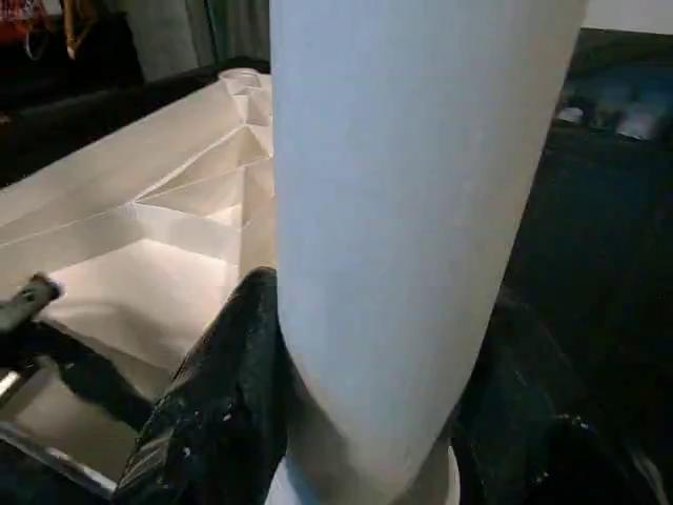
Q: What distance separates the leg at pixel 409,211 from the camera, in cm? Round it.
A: 5 cm
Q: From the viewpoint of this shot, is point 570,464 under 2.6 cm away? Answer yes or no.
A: No
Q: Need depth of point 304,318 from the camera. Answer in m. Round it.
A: 0.06 m
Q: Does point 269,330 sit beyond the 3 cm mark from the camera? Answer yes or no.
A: Yes
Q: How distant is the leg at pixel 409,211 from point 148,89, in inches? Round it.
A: 29 in
